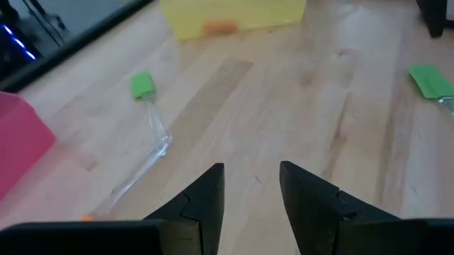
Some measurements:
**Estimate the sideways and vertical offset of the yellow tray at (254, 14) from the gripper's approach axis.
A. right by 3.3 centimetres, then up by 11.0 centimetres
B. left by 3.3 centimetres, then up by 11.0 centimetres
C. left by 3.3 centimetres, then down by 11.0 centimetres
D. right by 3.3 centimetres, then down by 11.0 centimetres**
A

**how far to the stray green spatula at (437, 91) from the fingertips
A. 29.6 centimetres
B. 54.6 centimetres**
A

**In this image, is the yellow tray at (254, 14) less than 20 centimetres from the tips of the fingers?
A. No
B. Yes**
A

